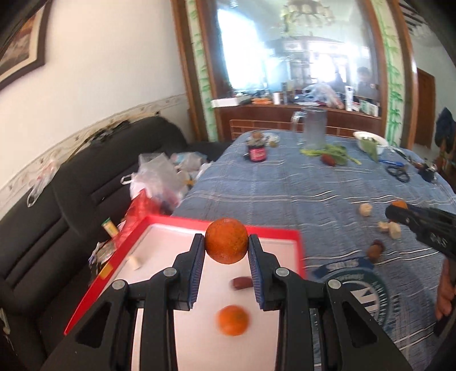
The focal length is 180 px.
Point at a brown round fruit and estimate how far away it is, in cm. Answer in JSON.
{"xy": [227, 236], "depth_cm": 11.0}
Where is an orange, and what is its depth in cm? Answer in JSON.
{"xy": [233, 320], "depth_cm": 13.6}
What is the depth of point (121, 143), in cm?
91.6
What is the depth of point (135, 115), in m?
1.134
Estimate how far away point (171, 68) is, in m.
1.310
